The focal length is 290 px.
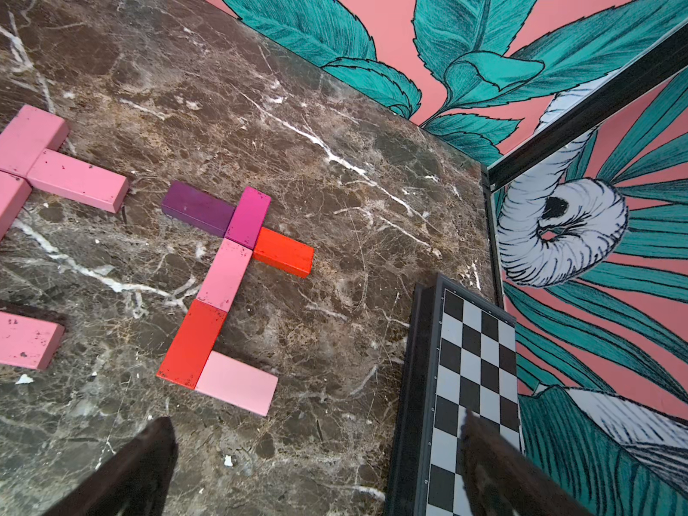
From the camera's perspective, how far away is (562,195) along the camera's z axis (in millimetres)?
507

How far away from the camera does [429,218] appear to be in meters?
0.442

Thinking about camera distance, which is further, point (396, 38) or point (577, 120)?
point (577, 120)

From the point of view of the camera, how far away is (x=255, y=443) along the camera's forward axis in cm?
23.0

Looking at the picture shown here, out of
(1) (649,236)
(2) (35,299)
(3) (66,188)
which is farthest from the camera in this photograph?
(1) (649,236)

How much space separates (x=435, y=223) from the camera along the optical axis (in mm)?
444

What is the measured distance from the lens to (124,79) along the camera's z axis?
0.285 m

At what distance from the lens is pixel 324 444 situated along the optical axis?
0.841 feet

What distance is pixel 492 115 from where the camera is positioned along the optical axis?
0.530m

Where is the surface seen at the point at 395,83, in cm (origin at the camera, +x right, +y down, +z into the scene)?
(8.2, -26.8, 49.6)

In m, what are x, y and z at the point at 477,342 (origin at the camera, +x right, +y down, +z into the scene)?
(0.150, 0.090, 0.344)

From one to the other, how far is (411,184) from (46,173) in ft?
1.358

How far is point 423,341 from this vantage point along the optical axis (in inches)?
12.84

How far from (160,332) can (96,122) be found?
0.198 meters

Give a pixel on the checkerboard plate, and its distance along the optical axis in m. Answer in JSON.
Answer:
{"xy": [475, 357], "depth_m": 0.333}

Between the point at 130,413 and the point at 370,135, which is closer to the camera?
the point at 130,413

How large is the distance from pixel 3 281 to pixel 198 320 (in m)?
0.137

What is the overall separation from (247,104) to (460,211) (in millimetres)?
348
